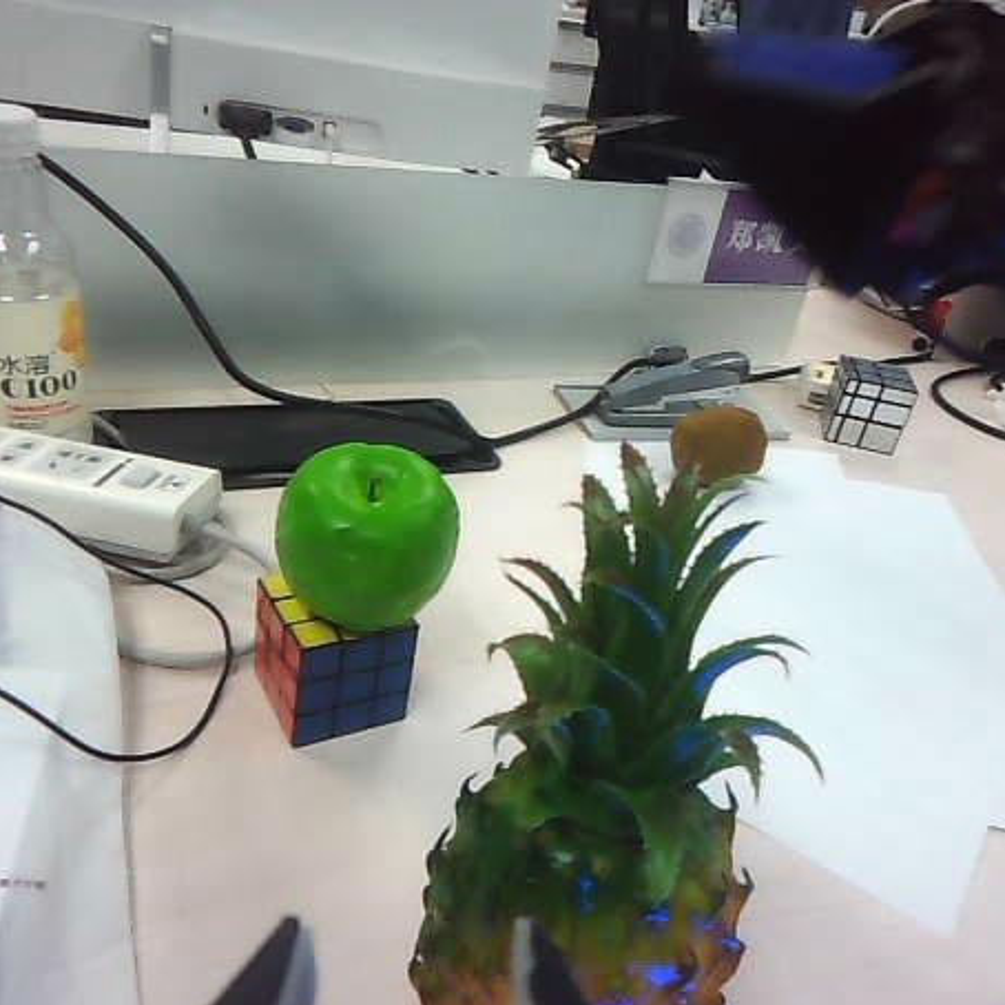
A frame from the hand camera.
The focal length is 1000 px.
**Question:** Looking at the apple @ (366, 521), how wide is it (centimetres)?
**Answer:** 7.5 cm

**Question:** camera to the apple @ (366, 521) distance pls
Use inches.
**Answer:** 16.0 in

